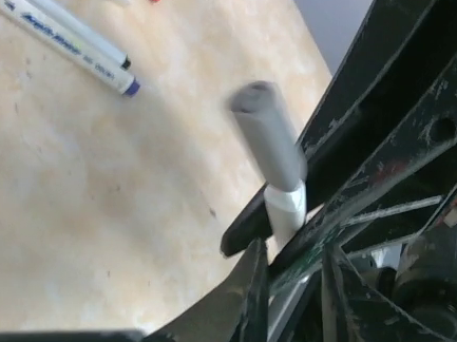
| the pen near (98, 65) distance along gripper axis (cm) | 15 |
| the pen near (98, 65) horizontal side vs hand | left |
